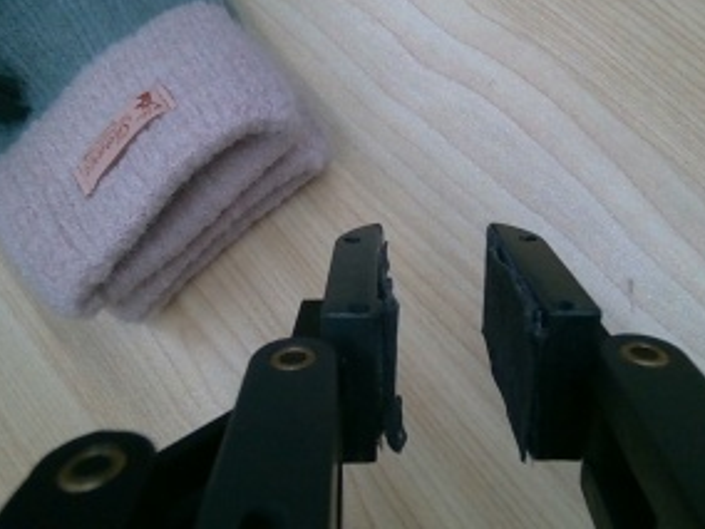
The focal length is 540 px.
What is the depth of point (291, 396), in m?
0.06
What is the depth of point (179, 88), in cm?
13.1
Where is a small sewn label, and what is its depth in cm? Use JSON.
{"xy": [155, 100], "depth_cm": 13.0}
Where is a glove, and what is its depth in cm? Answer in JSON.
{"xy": [165, 145], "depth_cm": 12.5}
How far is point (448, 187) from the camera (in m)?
0.17
